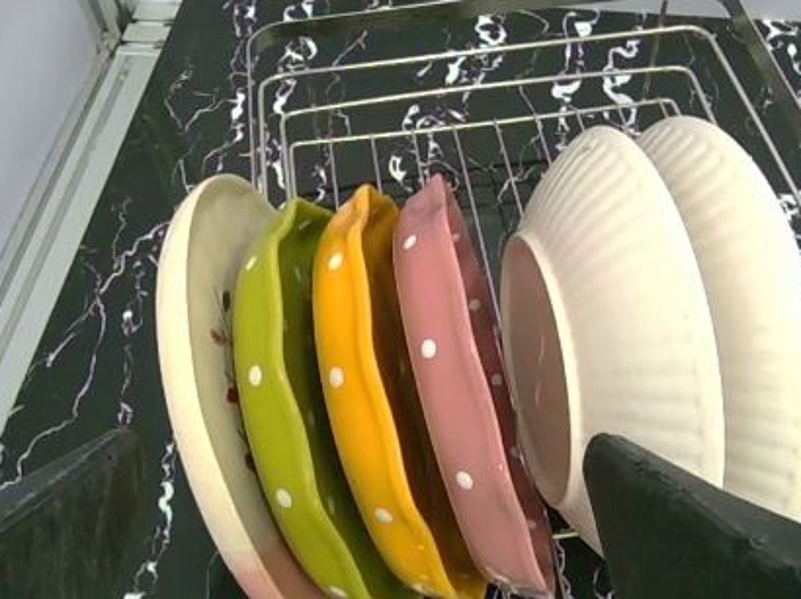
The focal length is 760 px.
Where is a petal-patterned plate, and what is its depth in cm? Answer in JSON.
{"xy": [362, 350], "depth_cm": 26.2}
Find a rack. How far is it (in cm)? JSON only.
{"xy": [479, 106], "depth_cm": 58.5}
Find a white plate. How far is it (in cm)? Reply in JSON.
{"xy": [760, 301], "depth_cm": 25.2}
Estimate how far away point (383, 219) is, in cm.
33.1
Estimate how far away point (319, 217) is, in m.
0.332
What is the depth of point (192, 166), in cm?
56.9
